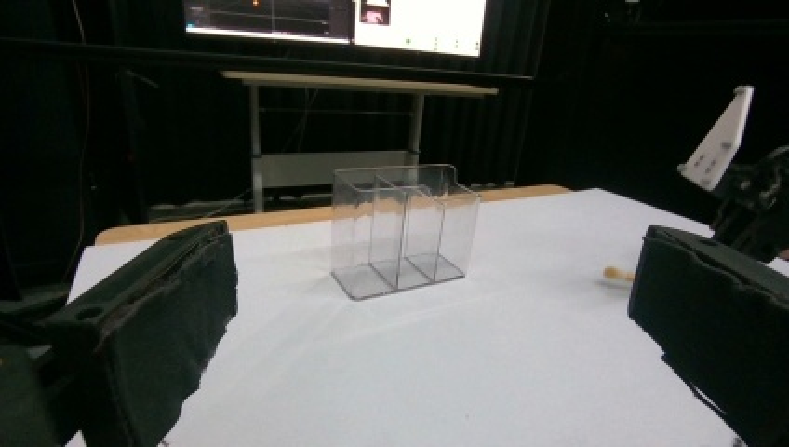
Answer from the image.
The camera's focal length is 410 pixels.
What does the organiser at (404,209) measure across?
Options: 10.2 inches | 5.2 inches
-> 5.2 inches
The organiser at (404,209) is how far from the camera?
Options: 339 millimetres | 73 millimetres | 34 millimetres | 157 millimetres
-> 339 millimetres
